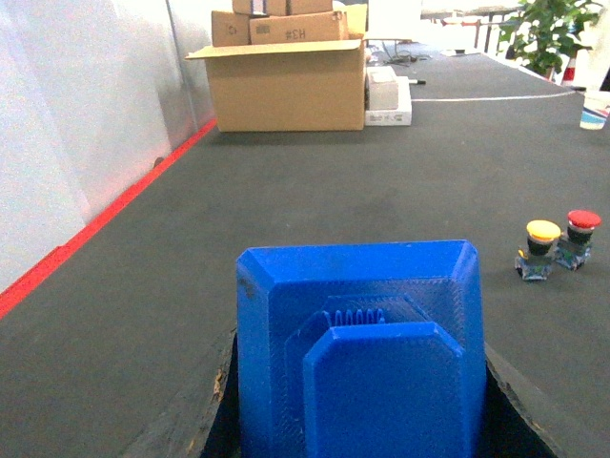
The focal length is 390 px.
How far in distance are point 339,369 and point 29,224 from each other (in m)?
0.776

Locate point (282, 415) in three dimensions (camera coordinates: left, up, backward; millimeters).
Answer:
(6, -30, -65)

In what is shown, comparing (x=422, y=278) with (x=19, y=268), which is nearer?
(x=422, y=278)

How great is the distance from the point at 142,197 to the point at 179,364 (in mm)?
533

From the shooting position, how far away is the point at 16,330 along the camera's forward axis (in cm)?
52.9

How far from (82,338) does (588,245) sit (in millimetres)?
698

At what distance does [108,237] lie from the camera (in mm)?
735

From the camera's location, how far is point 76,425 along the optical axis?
40.3 cm

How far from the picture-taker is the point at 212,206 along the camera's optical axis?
813 millimetres

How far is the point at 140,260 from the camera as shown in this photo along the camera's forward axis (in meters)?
0.656

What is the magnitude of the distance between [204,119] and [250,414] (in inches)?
56.18

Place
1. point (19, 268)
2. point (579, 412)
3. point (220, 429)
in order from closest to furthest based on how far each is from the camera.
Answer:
point (220, 429) → point (579, 412) → point (19, 268)

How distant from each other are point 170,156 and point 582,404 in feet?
3.467

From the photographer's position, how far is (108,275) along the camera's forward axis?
24.75 inches

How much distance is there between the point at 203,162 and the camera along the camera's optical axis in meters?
1.035

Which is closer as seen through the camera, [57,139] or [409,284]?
[409,284]

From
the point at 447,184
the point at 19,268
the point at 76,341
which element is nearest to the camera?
the point at 76,341

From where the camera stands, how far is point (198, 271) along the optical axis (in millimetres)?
619

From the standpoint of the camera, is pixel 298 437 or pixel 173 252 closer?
pixel 298 437

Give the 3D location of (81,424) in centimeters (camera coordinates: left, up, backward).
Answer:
(24.5, -19.4, -40.3)

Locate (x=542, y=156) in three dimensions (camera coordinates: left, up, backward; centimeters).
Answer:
(-54.5, 19.9, -92.4)

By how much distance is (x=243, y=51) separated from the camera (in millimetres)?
1022

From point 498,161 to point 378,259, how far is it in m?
0.964
